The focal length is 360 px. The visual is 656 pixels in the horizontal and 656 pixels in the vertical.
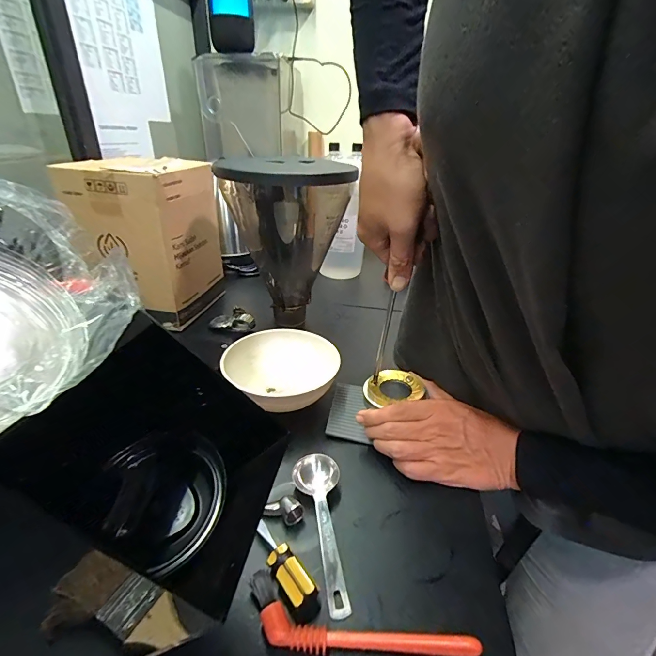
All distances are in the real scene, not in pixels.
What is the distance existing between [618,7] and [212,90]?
0.978 meters

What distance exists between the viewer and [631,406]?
0.740 ft

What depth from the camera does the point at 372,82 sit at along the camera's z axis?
275 millimetres

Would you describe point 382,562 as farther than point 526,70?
Yes

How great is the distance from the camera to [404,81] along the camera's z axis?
0.926 feet

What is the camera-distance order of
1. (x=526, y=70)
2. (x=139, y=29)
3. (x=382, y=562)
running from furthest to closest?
(x=139, y=29) > (x=382, y=562) > (x=526, y=70)

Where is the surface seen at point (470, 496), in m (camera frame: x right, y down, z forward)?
(0.138, 0.163, 0.351)

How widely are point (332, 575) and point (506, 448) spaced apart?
0.203m

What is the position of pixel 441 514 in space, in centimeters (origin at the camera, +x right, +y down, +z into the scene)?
(10.4, 17.2, 33.5)

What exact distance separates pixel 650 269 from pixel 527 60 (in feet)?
0.316

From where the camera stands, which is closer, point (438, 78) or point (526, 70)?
point (526, 70)

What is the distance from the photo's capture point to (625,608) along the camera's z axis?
16.23 inches

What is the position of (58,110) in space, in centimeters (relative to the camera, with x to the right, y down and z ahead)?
(-44.2, -35.7, 59.7)

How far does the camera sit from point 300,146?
1.108 m

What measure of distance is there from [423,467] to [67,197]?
0.594 m

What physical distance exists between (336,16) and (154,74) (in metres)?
0.507

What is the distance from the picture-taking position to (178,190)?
21.40 inches

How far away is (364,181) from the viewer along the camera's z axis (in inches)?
12.07

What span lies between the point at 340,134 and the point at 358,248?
42.3 cm

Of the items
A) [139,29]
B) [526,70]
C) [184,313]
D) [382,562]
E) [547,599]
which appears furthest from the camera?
[139,29]

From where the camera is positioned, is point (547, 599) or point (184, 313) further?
point (184, 313)

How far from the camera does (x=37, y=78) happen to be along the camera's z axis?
0.560 metres

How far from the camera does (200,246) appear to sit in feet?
2.041
